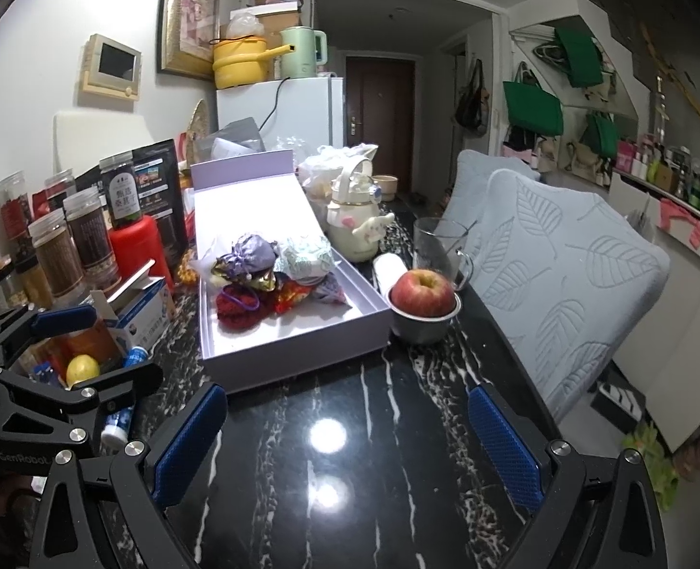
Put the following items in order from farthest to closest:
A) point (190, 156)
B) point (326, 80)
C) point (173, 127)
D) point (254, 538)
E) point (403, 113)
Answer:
point (403, 113) > point (326, 80) > point (173, 127) > point (190, 156) > point (254, 538)

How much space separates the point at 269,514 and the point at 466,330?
33.9cm

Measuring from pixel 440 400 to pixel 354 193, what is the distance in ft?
1.17

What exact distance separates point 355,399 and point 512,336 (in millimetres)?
340

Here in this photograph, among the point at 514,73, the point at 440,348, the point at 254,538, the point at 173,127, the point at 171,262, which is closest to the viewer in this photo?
the point at 254,538

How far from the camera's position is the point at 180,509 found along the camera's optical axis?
0.573 feet

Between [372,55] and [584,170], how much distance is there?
9.494 feet

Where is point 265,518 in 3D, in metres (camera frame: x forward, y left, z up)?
(0.183, 0.071, -0.194)

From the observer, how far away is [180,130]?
823 millimetres

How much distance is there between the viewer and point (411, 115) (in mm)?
3448

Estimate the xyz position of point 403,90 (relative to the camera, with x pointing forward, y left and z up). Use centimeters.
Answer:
(326.6, -70.8, 258.2)

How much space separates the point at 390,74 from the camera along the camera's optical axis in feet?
10.34

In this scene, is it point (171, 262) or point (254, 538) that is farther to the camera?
point (171, 262)

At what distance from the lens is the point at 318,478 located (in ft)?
0.72

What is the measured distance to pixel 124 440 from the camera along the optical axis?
8.17 inches

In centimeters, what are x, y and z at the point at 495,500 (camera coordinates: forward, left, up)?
(18.8, -13.1, -19.1)

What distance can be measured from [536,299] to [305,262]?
1.299ft

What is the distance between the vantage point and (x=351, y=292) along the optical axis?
44.5cm

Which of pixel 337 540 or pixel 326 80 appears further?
pixel 326 80

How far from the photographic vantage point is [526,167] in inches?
29.30

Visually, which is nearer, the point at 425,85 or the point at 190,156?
the point at 190,156

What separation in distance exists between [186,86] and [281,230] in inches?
34.05

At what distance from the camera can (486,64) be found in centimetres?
158.4
